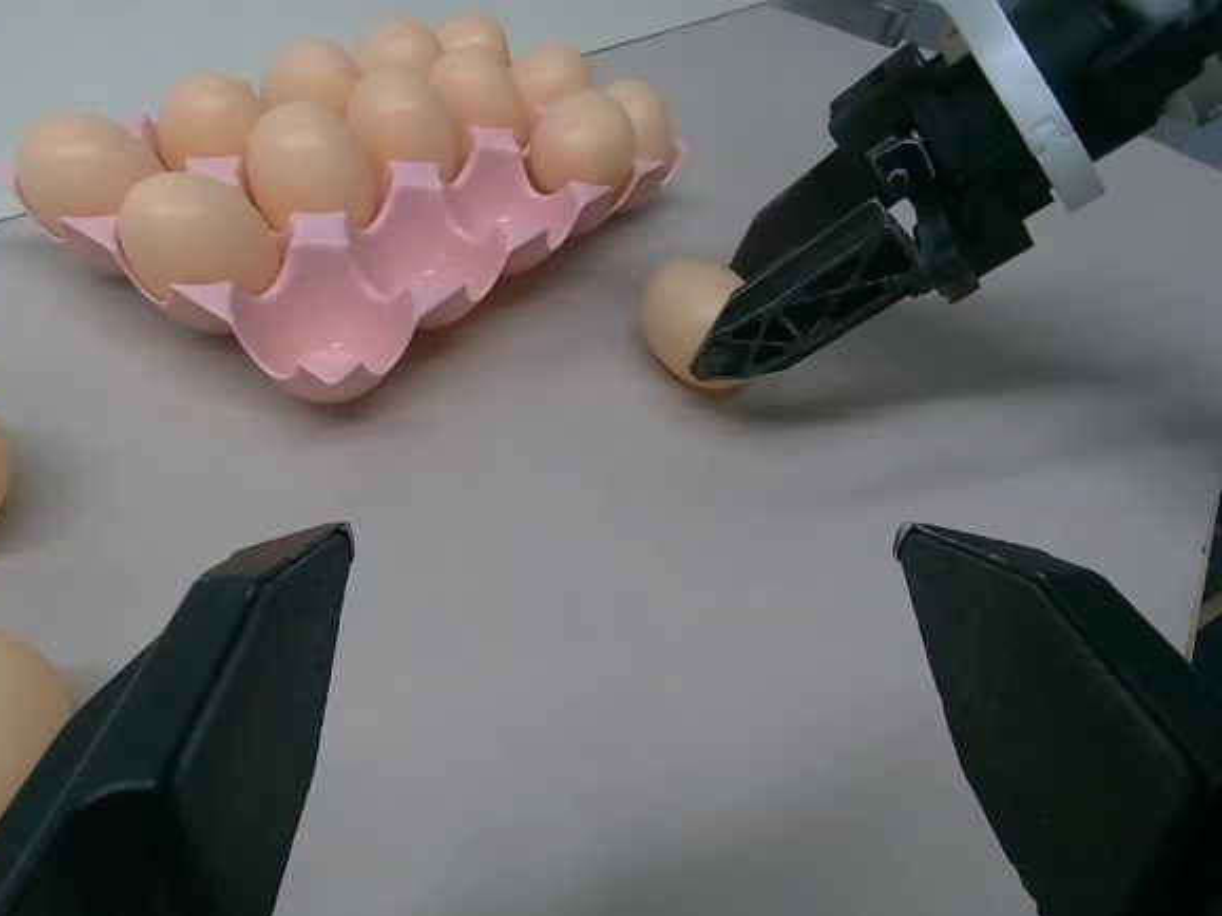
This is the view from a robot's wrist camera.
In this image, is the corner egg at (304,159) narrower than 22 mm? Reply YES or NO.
NO
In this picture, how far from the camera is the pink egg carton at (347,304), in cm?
24.9 cm
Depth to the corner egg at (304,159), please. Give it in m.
0.252 m
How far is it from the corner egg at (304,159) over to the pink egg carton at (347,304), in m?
0.048 m
